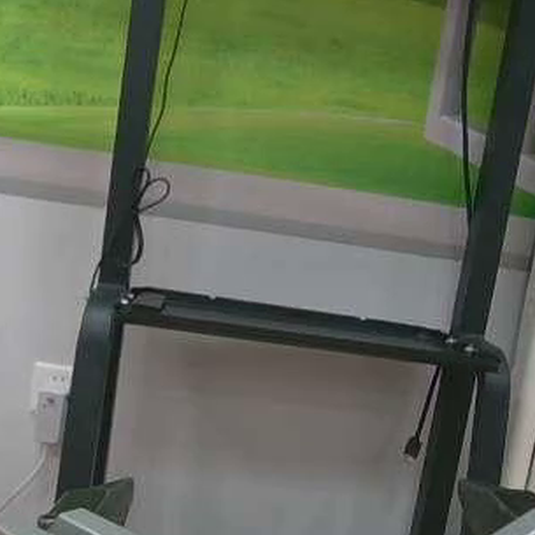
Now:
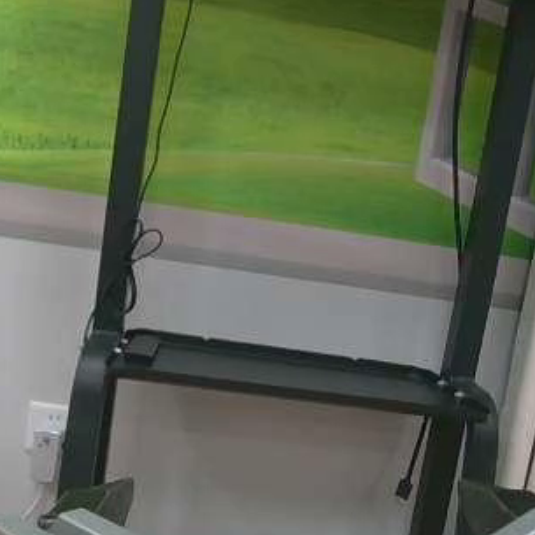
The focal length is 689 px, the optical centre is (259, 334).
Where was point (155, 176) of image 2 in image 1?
[161, 131]
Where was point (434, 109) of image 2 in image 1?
[442, 66]
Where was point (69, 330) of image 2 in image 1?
[73, 290]
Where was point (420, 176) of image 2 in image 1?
[428, 134]
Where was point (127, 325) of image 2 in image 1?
[132, 280]
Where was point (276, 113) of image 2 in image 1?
[283, 69]
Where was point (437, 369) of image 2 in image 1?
[446, 328]
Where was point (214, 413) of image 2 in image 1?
[221, 374]
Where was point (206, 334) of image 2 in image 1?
[212, 294]
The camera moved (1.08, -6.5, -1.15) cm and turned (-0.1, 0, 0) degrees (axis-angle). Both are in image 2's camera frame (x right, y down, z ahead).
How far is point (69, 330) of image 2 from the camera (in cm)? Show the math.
Match in image 1: (73, 290)
Lens distortion: small
With the camera's turn undone = (73, 290) rotated by (0.1, 0, 0) degrees = (73, 289)
Parallax in y = 289 - 330 = -41 px
Pixels from centre = 289 - 334 = -45 px
Depth = (focal length * move down - pixels from centre * move ahead) / parallax = (689 * (-6.5) - (-45) * (-1.15)) / (-41) = (-4478.5 - 51.75) / (-41) = -4530.25 / (-41) = 110.5 cm
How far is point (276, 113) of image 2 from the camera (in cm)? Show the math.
Match in image 1: (283, 69)
Lens distortion: small
With the camera's turn undone = (283, 69) rotated by (0.1, 0, 0) degrees = (283, 68)
Parallax in y = 68 - 113 = -45 px
Pixels from centre = 68 - 334 = -266 px
Depth = (focal length * move down - pixels from centre * move ahead) / parallax = (689 * (-6.5) - (-266) * (-1.15)) / (-45) = (-4478.5 - 305.9) / (-45) = -4784.4 / (-45) = 106.3 cm
